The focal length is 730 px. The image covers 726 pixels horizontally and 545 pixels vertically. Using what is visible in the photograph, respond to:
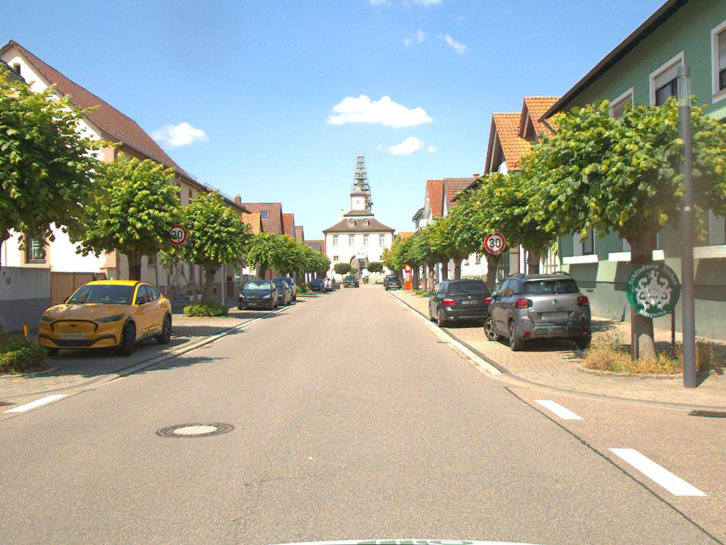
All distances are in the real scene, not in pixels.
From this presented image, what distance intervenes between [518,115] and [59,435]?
36513mm

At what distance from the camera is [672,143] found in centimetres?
1082

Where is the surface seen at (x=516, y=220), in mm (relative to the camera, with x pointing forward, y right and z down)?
(18777, 3953, -1286)

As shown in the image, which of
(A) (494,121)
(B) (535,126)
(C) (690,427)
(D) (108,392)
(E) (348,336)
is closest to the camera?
(C) (690,427)

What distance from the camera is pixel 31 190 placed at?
12.3 metres

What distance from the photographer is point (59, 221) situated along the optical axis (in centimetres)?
1364

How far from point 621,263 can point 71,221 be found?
1585 cm

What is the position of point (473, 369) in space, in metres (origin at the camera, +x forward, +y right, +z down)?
(13.44, 2.04, 1.69)

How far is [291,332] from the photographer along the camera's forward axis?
22760 mm

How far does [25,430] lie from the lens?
7.92m

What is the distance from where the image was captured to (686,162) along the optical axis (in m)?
10.6

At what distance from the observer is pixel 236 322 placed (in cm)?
2816

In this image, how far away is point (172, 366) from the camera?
14.5m

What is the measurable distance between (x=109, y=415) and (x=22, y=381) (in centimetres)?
436

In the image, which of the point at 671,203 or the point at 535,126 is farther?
the point at 535,126

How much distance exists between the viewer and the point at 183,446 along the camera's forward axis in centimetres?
681

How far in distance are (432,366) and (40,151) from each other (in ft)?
25.6

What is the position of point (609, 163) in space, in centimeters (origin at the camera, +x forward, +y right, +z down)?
(1165, 395, -166)

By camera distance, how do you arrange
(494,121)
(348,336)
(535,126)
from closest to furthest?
(348,336) < (535,126) < (494,121)

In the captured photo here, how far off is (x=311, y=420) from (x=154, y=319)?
11117 millimetres

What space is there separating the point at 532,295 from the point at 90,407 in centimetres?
956

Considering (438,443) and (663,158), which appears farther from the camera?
(663,158)

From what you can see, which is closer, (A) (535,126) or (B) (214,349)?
(B) (214,349)
